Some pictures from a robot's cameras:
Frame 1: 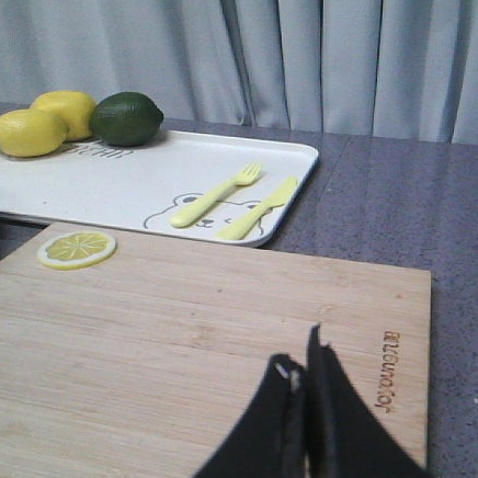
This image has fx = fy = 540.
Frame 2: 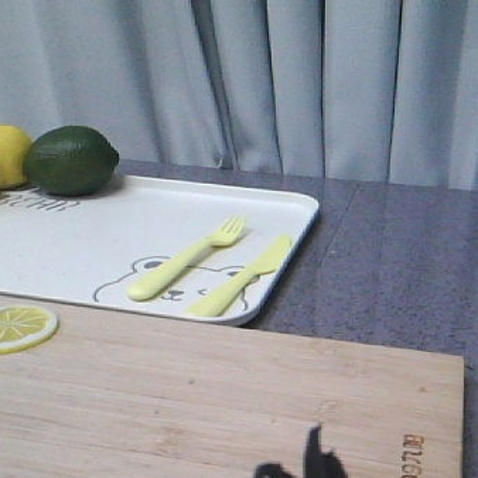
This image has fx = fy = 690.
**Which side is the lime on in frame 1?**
left

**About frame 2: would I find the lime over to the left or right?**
left

